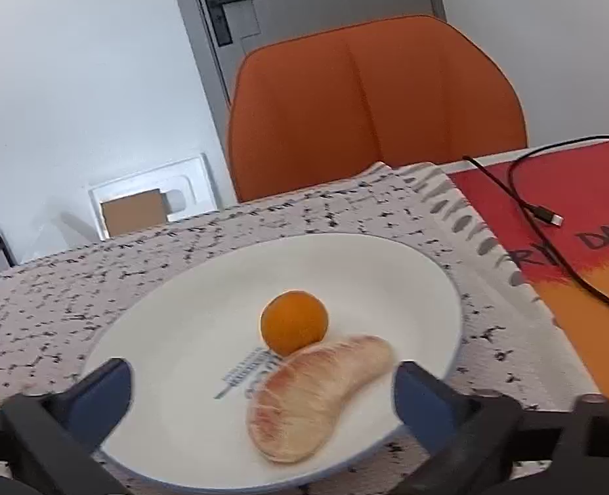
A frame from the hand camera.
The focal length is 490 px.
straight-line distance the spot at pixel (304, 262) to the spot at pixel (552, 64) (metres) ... 1.007
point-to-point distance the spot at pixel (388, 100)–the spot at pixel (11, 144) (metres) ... 1.537
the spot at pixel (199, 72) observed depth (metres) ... 1.583
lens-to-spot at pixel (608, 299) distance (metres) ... 0.255
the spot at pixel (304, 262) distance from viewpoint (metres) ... 0.322
